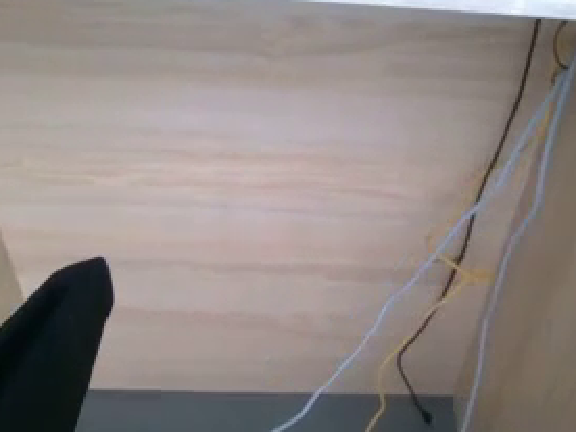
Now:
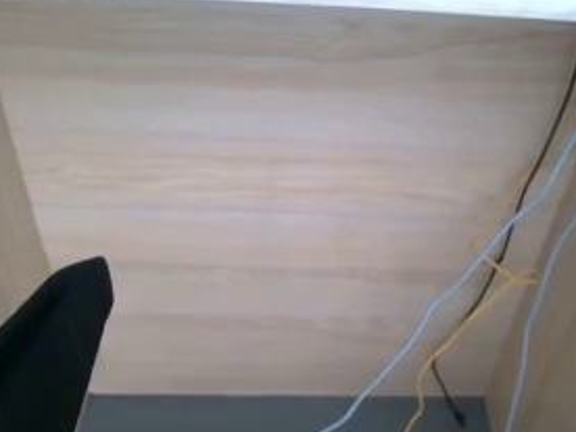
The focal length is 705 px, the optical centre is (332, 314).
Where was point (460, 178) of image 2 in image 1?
[416, 175]
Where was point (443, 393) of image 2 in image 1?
[408, 391]
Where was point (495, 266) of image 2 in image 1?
[452, 264]
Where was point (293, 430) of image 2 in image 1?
[257, 427]
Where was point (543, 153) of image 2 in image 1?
[498, 150]
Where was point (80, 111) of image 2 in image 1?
[32, 105]
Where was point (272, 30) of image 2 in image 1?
[220, 25]
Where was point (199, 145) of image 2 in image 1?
[153, 140]
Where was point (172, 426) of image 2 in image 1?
[136, 422]
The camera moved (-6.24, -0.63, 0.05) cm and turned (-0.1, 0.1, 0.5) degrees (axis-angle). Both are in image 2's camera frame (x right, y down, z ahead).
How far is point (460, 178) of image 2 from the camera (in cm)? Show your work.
In image 1: (416, 175)
Lens distortion: small
Corrected for the turn = (416, 175) rotated by (0.1, -0.1, -0.5) degrees = (414, 173)
Shift in x = 414 - 460 = -46 px
Pixels from centre = 414 - 332 = 82 px
Depth = (focal length × move right - pixels from centre × move ahead) / shift = (705 × (-6.24) - 82 × 0.05) / (-46) = (-4399.2 - 4.1) / (-46) = -4403.3 / (-46) = 95.7 cm
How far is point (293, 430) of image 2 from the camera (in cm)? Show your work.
In image 1: (257, 427)
Lens distortion: small
Corrected for the turn = (257, 427) rotated by (0.1, -0.1, -0.5) degrees = (257, 426)
Shift in x = 257 - 293 = -36 px
Pixels from centre = 257 - 332 = -75 px
Depth = (focal length × move right - pixels from centre × move ahead) / shift = (705 × (-6.24) - (-75) × 0.05) / (-36) = (-4399.2 - (-3.75)) / (-36) = -4395.45 / (-36) = 122.1 cm
